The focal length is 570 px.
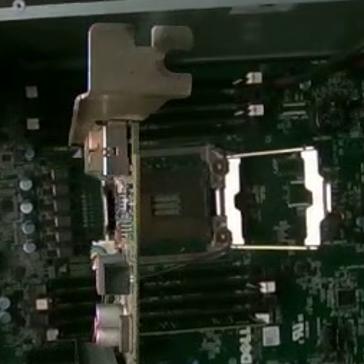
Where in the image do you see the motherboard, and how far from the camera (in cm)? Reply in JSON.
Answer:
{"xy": [253, 356], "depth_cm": 39.4}

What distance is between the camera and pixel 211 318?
0.383 metres

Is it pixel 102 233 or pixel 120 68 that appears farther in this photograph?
pixel 102 233

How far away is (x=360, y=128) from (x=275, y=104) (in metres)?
0.061

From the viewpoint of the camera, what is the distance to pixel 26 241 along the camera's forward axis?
14.30 inches

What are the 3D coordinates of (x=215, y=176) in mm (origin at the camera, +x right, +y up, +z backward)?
(21, 3, -385)

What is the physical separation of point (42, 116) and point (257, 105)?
5.41 inches

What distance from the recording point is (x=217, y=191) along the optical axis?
1.262 ft

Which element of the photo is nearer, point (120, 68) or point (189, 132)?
point (120, 68)

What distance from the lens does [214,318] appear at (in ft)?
1.249

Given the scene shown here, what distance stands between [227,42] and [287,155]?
9.5 cm

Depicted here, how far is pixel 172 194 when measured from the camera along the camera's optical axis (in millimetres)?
383

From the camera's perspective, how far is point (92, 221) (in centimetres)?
37.2

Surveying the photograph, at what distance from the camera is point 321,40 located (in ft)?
1.148

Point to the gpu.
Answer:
(118, 241)

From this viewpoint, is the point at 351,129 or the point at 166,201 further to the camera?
the point at 351,129

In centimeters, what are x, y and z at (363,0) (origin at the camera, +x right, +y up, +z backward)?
(7.3, 7.4, -25.6)

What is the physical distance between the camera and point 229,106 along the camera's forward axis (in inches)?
15.30

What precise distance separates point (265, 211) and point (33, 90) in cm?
17.4
